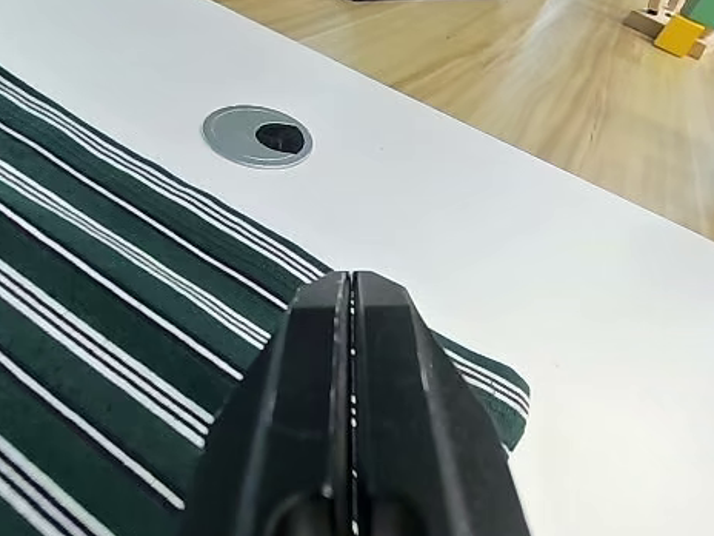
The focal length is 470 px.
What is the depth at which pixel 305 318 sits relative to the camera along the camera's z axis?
75 mm

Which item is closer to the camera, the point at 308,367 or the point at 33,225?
the point at 308,367

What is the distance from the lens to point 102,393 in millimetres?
127

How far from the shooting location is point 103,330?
13.8 cm

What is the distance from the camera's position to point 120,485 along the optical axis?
0.116m

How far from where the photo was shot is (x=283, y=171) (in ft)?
0.736

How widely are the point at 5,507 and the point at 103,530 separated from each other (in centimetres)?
2.4

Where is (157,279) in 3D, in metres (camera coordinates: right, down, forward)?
(-0.068, 0.004, 0.156)

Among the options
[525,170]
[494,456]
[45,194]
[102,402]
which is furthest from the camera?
[525,170]

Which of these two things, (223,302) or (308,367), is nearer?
(308,367)

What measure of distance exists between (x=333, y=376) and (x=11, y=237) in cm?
14.3

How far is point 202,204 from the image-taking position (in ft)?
0.617

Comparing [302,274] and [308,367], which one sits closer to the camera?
[308,367]

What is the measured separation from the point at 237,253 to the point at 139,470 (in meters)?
0.081

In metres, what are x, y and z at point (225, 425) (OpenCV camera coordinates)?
(-0.017, 0.021, 0.061)

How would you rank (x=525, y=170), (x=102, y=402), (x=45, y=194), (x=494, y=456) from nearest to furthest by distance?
(x=494, y=456) < (x=102, y=402) < (x=45, y=194) < (x=525, y=170)

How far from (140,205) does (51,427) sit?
0.088 meters

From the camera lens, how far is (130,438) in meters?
0.122

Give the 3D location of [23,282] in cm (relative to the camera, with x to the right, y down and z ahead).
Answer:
(-10.3, 0.5, 14.1)

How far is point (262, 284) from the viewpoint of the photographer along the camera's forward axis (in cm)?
16.8

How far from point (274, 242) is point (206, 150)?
0.067 m

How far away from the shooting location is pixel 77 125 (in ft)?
0.664
